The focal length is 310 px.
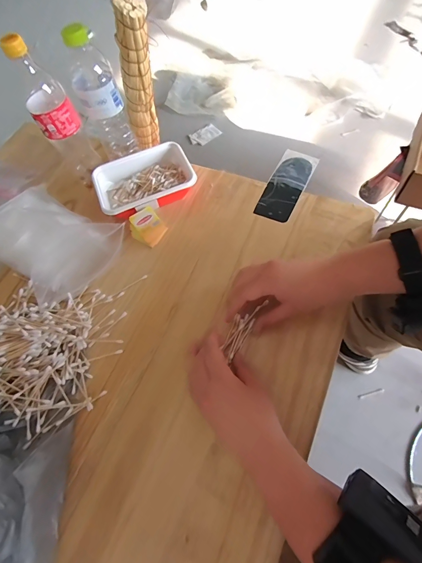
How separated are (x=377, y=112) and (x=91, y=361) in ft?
4.784

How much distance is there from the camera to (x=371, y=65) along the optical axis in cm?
143.8

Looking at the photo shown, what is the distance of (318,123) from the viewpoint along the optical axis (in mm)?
1313

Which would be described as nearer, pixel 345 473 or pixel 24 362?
pixel 24 362

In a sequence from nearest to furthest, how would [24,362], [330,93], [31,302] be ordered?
[24,362], [31,302], [330,93]

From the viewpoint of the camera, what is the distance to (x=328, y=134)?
129.7 cm

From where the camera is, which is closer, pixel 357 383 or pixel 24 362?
pixel 24 362

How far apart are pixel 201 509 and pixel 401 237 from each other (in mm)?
393

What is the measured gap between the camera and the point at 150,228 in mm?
504

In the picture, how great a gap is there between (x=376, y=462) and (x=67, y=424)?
76.6 centimetres

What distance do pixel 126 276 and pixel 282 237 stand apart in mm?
259

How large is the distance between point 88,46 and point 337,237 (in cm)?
45.4

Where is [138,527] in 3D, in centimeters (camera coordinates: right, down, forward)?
(-8.4, 28.8, 36.2)

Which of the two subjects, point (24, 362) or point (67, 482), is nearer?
point (67, 482)

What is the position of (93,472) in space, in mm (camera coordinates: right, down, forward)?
(-147, 240, 388)

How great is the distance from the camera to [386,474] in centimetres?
76.8

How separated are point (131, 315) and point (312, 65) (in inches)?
63.39

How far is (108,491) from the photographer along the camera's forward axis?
0.378 meters

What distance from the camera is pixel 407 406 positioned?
0.854 metres

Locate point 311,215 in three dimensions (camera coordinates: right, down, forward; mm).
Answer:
(168, -110, 516)

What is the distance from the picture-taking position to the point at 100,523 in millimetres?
369

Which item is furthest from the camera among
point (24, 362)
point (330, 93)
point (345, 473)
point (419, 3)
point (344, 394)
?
point (419, 3)

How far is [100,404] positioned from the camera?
41.7 cm
